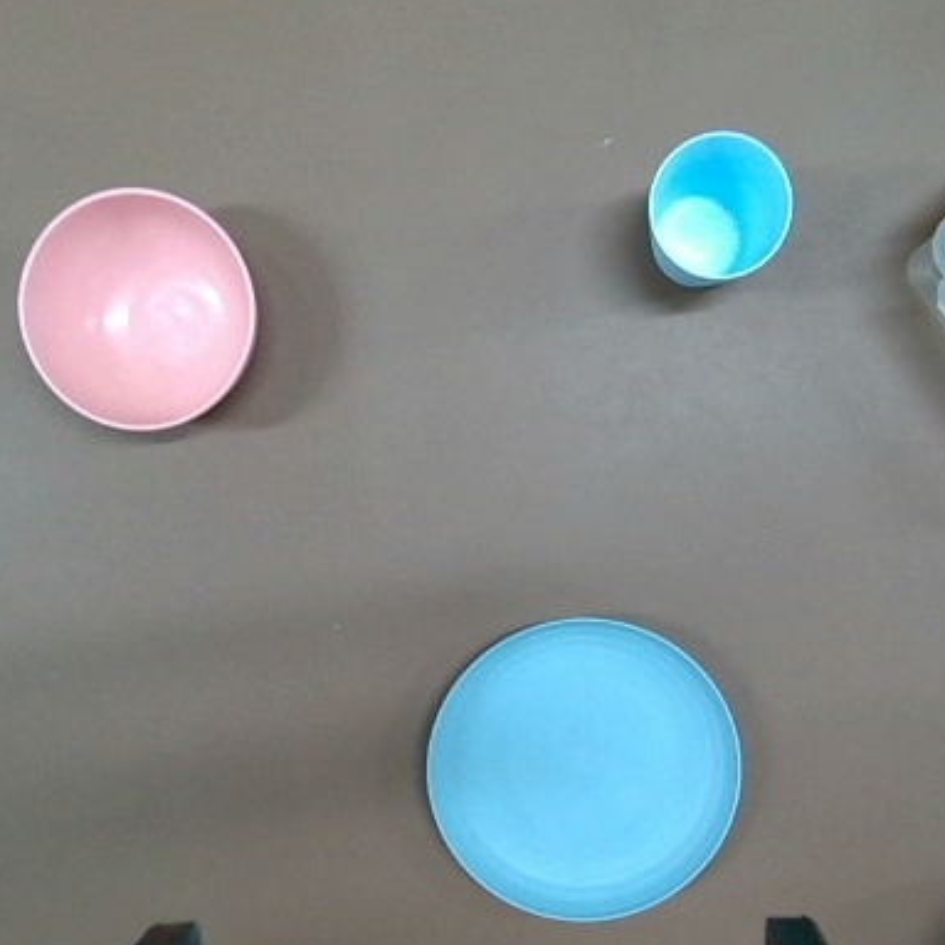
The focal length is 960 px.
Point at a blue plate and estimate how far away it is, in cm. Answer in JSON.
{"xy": [585, 753], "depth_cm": 62.2}
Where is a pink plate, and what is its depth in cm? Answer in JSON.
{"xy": [136, 292], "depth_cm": 57.1}
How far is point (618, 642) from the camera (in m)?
0.61
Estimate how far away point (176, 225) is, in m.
0.55
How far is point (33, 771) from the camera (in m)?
0.63
